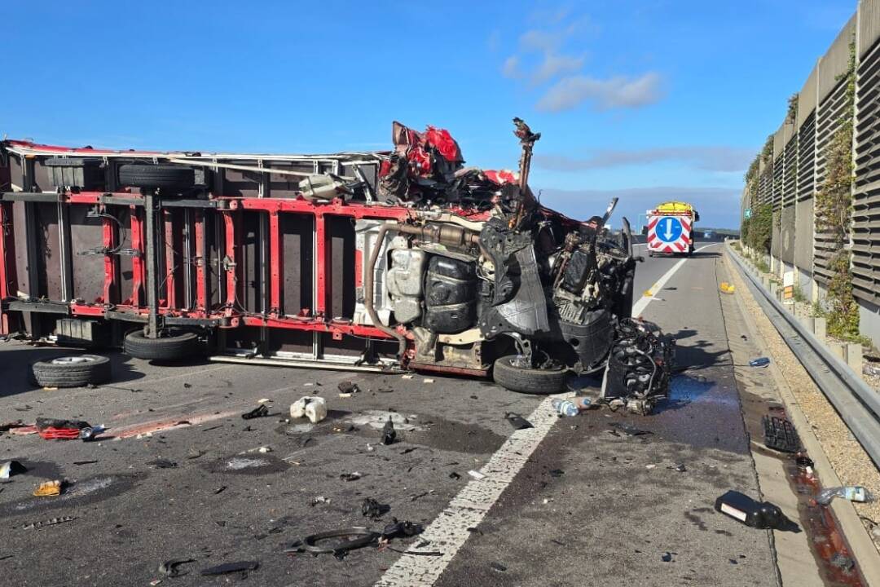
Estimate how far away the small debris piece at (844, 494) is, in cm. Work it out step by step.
Opposite edges: (815, 496), (872, 494)
Actual size ≈ 34.8 cm
Size in the image = sqrt((872 - 815)^2 + (496 - 494)^2) = 57 px
Focal length ≈ 680 px
Distance = focal length * actual size / size in the image = 680 * 34.8 / 57 = 415.2 cm
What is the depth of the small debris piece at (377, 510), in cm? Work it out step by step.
Opposite edges: (360, 508), (390, 508)
Actual size ≈ 17.3 cm
Size in the image = 390 - 360 = 30 px
Distance = focal length * actual size / size in the image = 680 * 17.3 / 30 = 392.1 cm
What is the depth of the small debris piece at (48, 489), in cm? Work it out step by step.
Opposite edges: (34, 490), (62, 489)
Actual size ≈ 17.7 cm
Size in the image = sqrt((62 - 34)^2 + (490 - 489)^2) = 28 px
Distance = focal length * actual size / size in the image = 680 * 17.7 / 28 = 429.9 cm
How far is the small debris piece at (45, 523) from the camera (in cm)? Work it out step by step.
Opposite edges: (22, 528), (74, 517)
Actual size ≈ 29.6 cm
Size in the image = sqrt((74 - 22)^2 + (528 - 517)^2) = 53 px
Distance = focal length * actual size / size in the image = 680 * 29.6 / 53 = 379.8 cm
